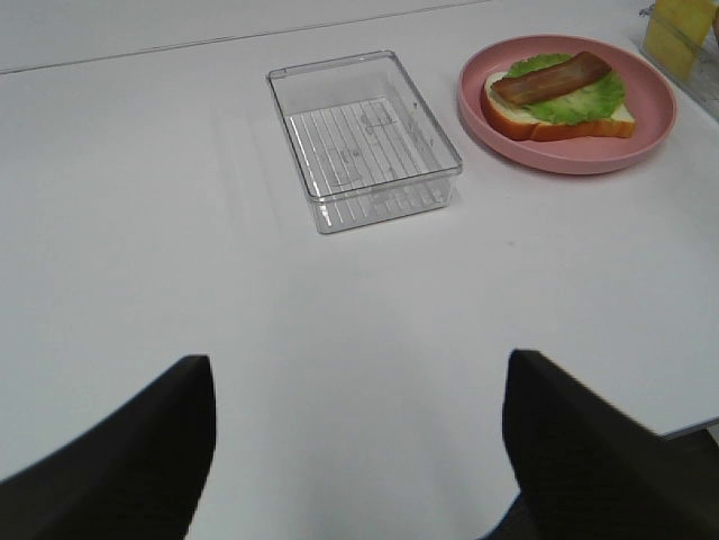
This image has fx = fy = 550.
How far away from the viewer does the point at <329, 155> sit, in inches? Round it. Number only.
21
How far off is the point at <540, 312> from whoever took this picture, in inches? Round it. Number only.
17
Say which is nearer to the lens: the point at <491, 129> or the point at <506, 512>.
point at <506, 512>
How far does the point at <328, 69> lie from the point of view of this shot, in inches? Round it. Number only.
22
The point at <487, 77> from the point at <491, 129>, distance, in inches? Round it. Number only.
4
